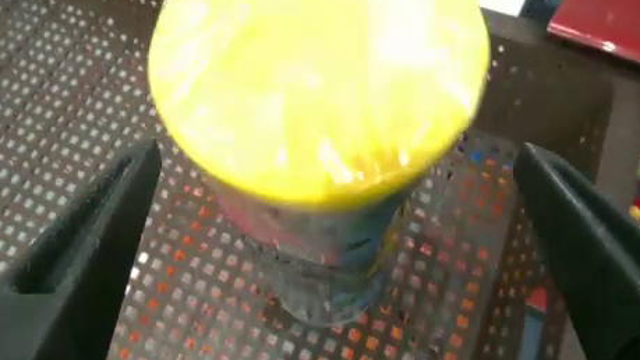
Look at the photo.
1. Depth reading at the yellow-lidded can @ 322,66, in millimeters?
105
2. How far are the yellow-lidded can @ 322,66 and the spot at pixel 478,41 from each other, in millimeters?
36
3. Is the spot at pixel 381,211 nearer to the camera than the spot at pixel 279,242, or the other way round?
spot at pixel 381,211
